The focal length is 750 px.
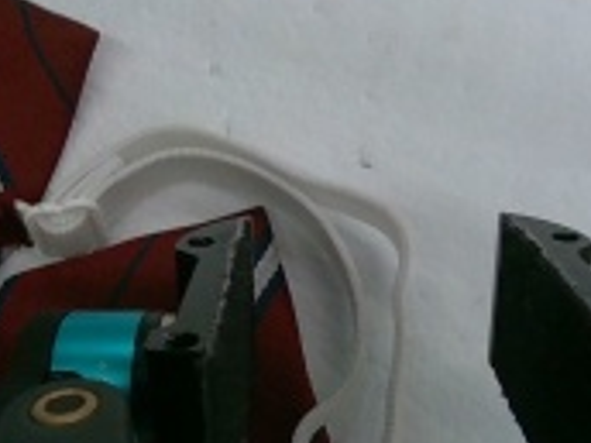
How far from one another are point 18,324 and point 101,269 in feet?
0.05

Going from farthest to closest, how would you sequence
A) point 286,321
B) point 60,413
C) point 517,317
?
point 286,321, point 517,317, point 60,413

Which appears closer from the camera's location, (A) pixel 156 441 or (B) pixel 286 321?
(A) pixel 156 441

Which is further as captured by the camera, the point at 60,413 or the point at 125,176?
the point at 125,176

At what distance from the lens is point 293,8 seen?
13.8cm

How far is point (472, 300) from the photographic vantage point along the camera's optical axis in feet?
0.41

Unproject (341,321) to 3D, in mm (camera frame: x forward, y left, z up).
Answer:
(123, -8, -17)

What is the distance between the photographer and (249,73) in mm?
135

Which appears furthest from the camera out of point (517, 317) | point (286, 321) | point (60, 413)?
point (286, 321)

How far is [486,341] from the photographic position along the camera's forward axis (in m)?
0.12

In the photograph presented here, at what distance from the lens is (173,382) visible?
0.07 metres

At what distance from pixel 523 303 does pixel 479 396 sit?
0.121 ft

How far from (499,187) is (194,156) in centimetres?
5.3

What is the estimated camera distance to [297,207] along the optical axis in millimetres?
124

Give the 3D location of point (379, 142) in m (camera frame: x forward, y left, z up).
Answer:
(0.131, -0.015, 0.014)

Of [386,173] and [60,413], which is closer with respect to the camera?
[60,413]

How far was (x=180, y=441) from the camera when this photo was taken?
7.1 centimetres

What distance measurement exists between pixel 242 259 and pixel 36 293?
4.4cm

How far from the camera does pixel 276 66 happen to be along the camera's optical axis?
135 mm

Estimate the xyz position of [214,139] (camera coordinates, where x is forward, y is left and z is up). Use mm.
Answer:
(128, 14, 14)

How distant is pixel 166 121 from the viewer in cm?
13.2

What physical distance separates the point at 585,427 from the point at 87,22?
0.11 m

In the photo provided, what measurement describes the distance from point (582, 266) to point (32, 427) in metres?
0.06
